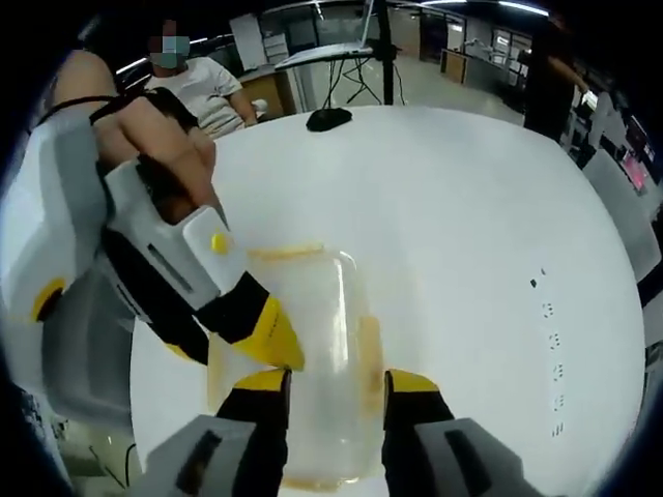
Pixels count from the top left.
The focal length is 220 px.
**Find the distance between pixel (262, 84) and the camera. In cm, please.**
Depth: 123.8 cm.

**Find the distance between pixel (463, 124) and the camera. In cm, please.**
Depth: 37.5 cm.

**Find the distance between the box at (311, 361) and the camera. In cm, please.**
Depth: 19.2 cm.

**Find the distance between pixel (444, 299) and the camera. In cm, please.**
Depth: 20.3 cm.

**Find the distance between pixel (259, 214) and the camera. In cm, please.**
Depth: 29.1 cm.

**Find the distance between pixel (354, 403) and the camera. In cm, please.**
Depth: 16.9 cm.

